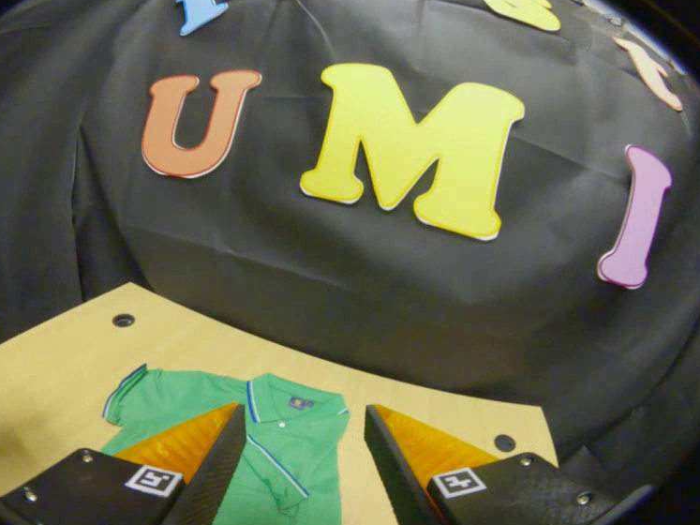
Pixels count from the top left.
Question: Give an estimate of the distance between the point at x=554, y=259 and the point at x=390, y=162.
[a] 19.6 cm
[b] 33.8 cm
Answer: b

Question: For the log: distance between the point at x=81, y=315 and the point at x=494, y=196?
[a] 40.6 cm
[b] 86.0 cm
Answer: b

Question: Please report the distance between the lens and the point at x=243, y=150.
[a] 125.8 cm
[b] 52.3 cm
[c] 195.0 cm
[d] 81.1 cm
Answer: b

